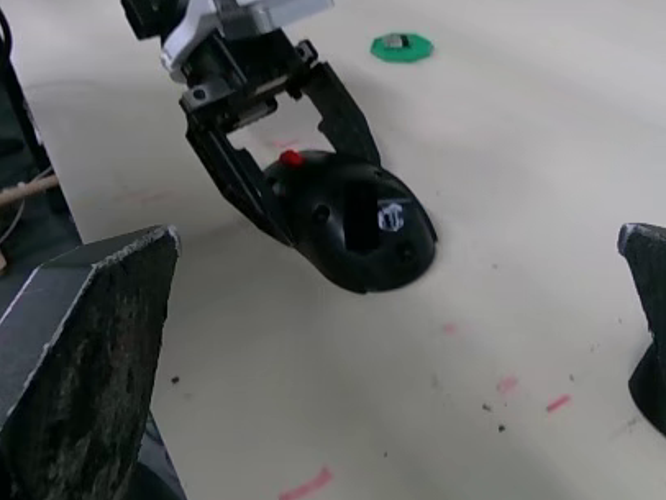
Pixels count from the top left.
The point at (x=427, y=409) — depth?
0.246 m, roughly.
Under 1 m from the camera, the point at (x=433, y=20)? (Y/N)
Y
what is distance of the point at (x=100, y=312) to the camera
0.074 m, roughly.
